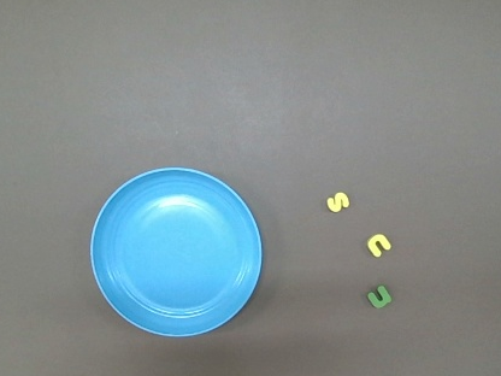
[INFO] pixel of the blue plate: x=175, y=252
